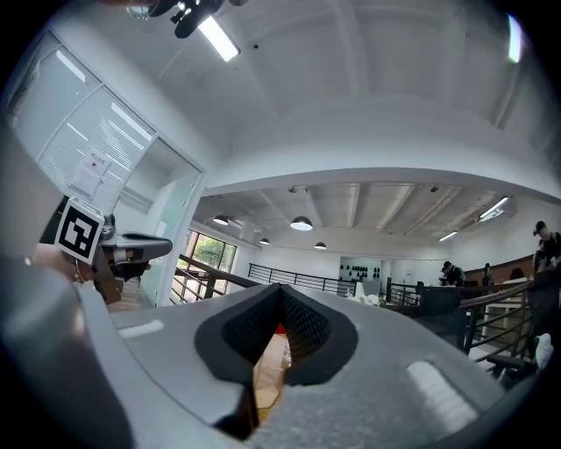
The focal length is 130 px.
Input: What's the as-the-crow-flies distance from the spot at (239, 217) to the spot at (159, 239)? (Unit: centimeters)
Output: That's roughly 548 cm.
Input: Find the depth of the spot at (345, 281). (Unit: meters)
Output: Looks like 5.40 m.
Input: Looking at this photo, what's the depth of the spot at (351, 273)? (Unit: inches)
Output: The spot at (351, 273) sits about 216 in away.
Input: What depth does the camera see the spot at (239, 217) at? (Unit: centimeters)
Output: Depth: 543 cm.
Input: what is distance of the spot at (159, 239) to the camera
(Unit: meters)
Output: The depth is 0.17 m.
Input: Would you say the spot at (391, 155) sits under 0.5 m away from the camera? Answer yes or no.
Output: No
